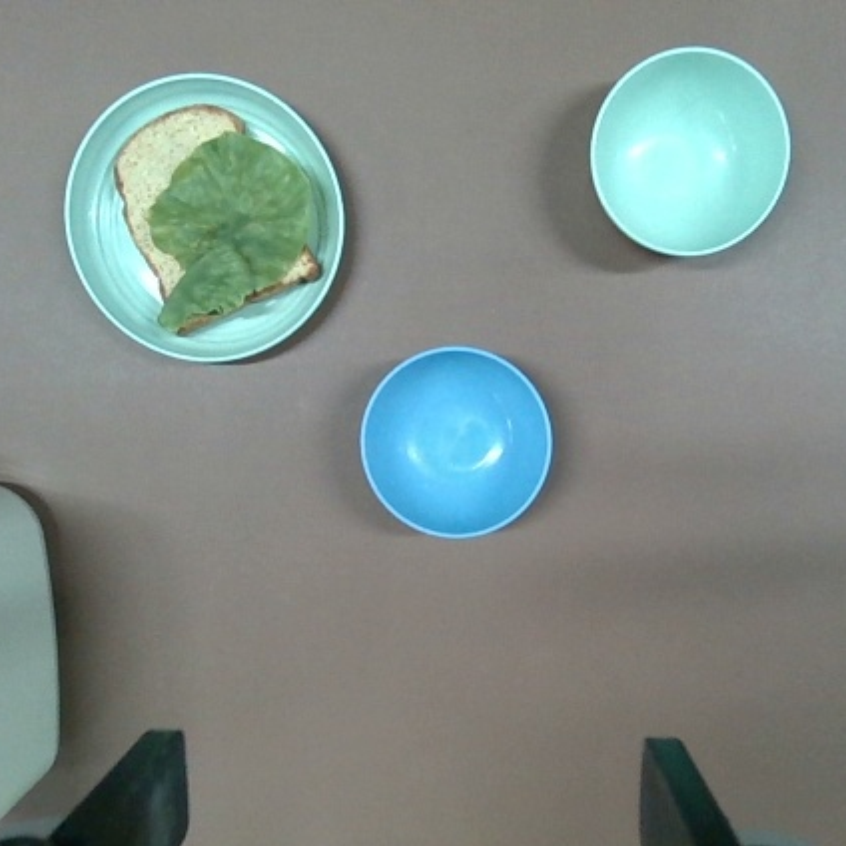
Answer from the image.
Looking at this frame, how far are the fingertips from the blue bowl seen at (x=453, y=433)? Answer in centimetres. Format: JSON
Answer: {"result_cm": 44.1}
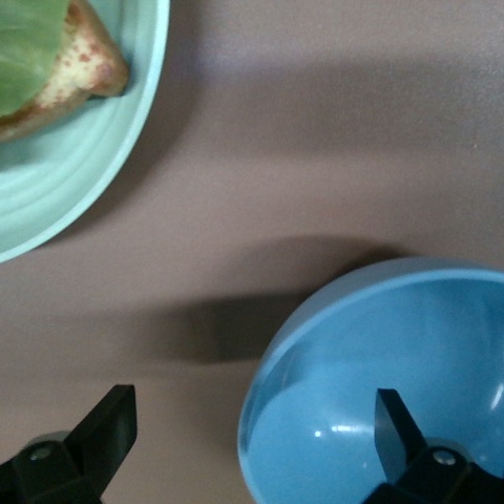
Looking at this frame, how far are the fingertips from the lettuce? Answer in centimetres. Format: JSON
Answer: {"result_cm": 15.0}
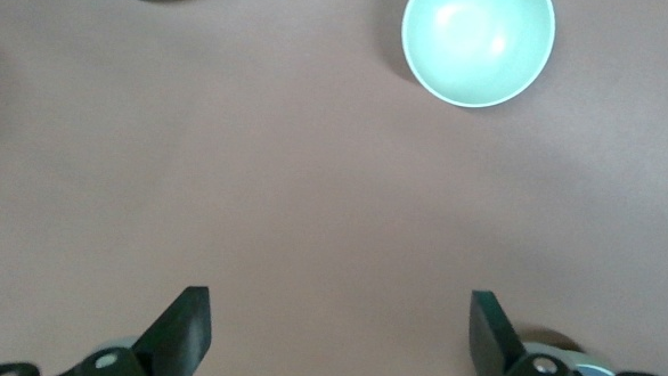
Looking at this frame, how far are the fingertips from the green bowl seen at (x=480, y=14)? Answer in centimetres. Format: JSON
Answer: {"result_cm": 35.3}
